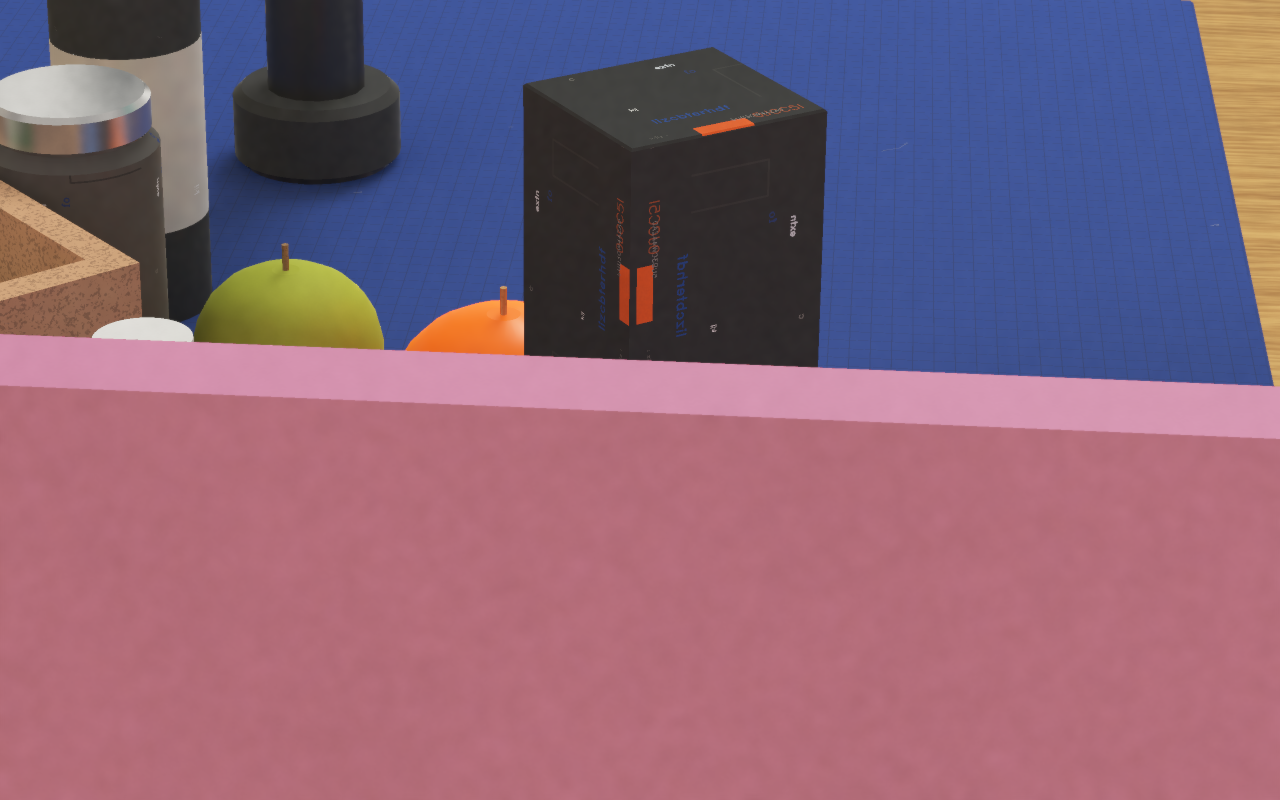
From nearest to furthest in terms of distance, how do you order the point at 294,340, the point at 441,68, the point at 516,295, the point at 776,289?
the point at 776,289 → the point at 294,340 → the point at 516,295 → the point at 441,68

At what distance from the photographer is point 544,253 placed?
114.4 cm

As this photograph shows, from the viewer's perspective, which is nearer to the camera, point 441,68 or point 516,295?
point 516,295

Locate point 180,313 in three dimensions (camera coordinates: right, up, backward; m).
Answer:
(-0.186, 0.035, -1.440)

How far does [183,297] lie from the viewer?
4.718 feet

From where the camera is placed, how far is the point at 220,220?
1.539 m

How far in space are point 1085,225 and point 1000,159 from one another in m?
0.083

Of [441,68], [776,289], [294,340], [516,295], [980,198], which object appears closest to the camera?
[776,289]

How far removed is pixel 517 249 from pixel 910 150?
8.42 inches

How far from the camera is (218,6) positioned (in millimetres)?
1794

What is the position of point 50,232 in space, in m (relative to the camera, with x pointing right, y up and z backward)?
(-0.202, 0.057, -1.213)

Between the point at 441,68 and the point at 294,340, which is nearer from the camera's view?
the point at 294,340

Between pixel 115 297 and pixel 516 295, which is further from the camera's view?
pixel 516 295

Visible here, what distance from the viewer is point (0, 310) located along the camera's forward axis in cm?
116.2

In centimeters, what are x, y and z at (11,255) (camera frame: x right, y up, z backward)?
(-21.9, 5.0, -123.5)

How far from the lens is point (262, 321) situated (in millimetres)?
1303

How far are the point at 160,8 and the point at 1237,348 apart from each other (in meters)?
0.450

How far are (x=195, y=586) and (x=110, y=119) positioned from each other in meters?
0.684

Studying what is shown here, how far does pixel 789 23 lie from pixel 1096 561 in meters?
1.221

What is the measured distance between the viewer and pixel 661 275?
1.104 metres

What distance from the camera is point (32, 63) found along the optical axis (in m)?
1.715

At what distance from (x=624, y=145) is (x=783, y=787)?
19.86 inches

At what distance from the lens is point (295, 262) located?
1.331 m
